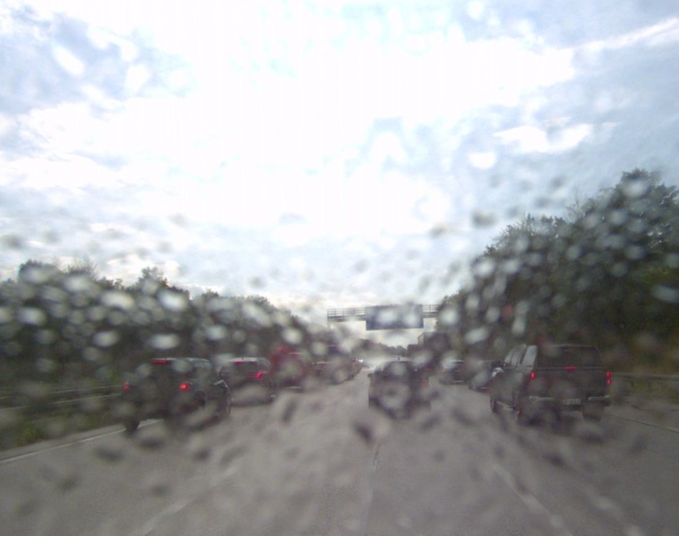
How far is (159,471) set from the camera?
8.63m

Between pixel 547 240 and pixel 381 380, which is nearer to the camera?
pixel 381 380

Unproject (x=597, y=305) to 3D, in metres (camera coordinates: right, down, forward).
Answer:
(17.22, 2.43, 38.62)

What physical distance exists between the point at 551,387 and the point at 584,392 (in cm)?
69

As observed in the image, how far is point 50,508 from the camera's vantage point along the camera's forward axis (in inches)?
256

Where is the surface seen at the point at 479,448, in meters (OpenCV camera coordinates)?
(2.37, 2.97, 9.62)

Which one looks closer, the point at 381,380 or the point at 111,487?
the point at 111,487

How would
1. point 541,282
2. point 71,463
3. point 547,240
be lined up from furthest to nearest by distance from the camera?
point 547,240 > point 541,282 > point 71,463

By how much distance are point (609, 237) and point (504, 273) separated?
2473 centimetres

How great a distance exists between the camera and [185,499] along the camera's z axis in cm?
650

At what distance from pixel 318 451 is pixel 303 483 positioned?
227 cm

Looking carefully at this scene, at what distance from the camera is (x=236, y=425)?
14.6 metres

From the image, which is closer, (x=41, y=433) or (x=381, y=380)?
(x=41, y=433)

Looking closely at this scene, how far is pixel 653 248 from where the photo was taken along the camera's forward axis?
37.5 metres

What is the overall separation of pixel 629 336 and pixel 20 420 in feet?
110

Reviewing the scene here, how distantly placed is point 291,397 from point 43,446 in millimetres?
13683

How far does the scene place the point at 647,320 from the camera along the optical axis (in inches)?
1328

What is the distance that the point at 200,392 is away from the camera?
13.5 metres

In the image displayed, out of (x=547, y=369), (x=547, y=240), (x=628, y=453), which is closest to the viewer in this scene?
(x=628, y=453)

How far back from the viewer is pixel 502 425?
41.6 ft

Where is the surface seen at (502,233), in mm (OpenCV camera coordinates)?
(17986, -3544, 65103)

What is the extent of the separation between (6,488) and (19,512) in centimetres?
137

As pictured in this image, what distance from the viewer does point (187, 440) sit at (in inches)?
466
